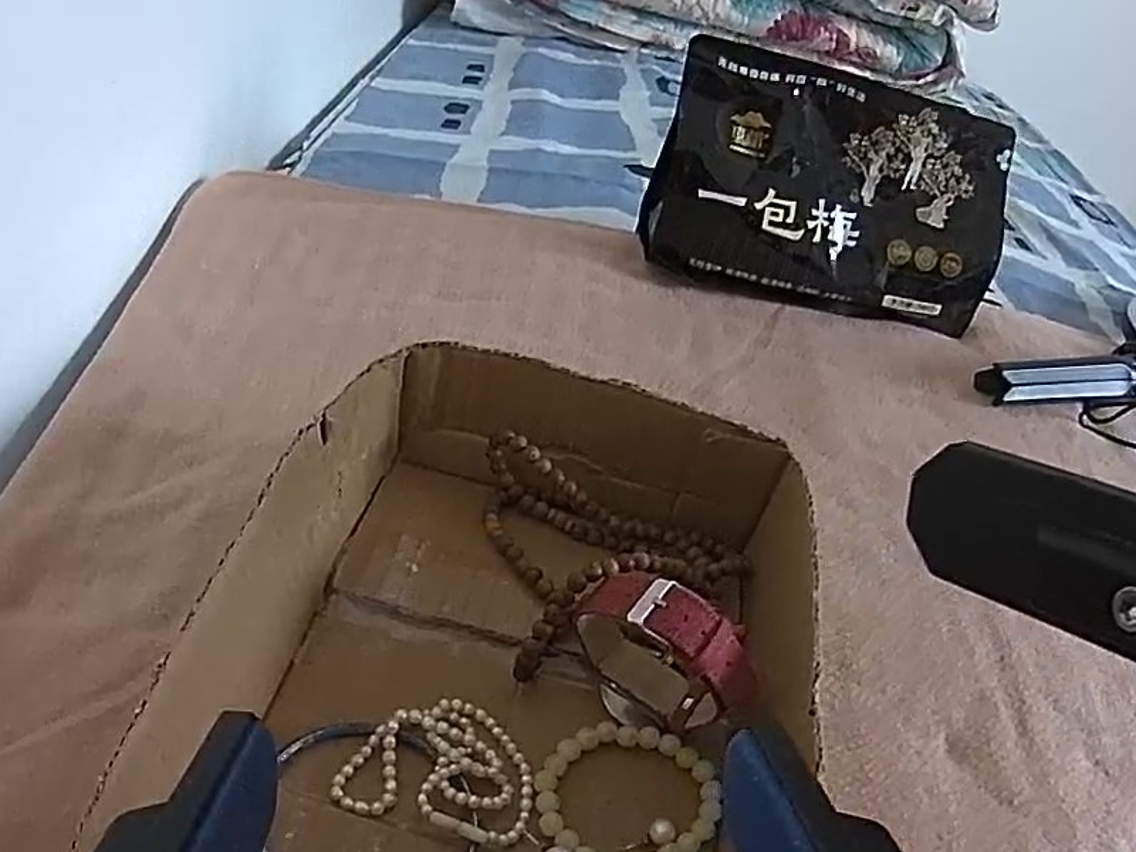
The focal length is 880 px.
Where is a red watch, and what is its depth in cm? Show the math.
Position in the image: (659, 641)
Edge pixels: (587, 594), (748, 706)
Size in pixels = sqrt((748 - 587)**2 + (706 - 594)**2) = 196 px
Real size ~ 6.2 cm
Distance = focal length * real size / size in pixels = 880 * 6.2 / 196 = 27.8 cm
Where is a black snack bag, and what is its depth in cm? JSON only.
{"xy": [801, 179], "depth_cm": 48.6}
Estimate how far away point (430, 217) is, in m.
0.541
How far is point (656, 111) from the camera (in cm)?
82.5
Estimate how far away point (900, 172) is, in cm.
48.2
